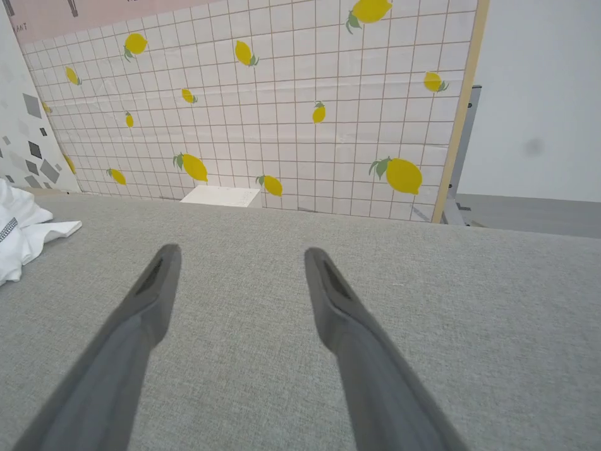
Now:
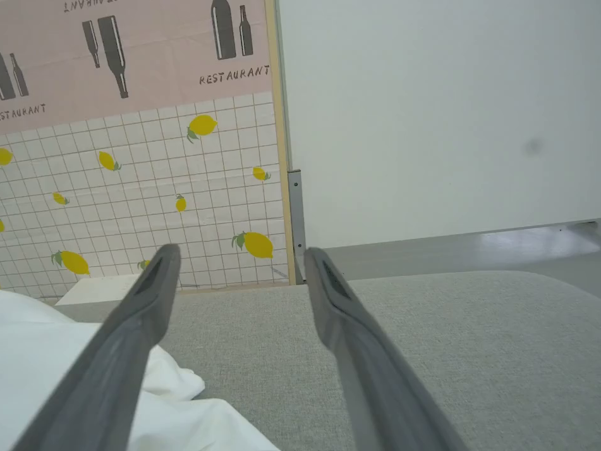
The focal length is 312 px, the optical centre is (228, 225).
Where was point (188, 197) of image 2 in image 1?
[330, 106]
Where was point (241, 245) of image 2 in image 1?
[381, 173]
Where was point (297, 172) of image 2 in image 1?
[477, 89]
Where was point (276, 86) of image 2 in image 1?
out of view
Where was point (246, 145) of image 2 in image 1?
[424, 41]
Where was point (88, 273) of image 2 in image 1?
[206, 180]
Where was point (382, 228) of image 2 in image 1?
[573, 181]
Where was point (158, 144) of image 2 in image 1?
[307, 34]
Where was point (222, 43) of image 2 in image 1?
out of view
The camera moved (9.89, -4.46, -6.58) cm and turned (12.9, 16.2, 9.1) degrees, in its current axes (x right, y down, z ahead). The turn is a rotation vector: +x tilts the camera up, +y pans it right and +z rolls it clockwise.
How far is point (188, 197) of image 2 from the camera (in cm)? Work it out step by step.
Match in image 1: (330, 106)
Lens distortion: small
With the camera's turn undone = (330, 106) rotated by (-12.9, -16.2, -9.1) degrees = (223, 178)
Parallax in x = 223 - 188 = 35 px
Pixels from centre = 223 - 228 = -5 px
Depth = (focal length * move right - pixels from centre * move ahead) / parallax = (312 * 9.89 - (-5) * (-6.58)) / 35 = (3085.68 - 32.9) / 35 = 3052.78 / 35 = 87.2 cm
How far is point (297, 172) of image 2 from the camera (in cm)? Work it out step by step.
Match in image 1: (477, 89)
Lens distortion: too large to triangulate
Estimated depth ~ 97.3 cm
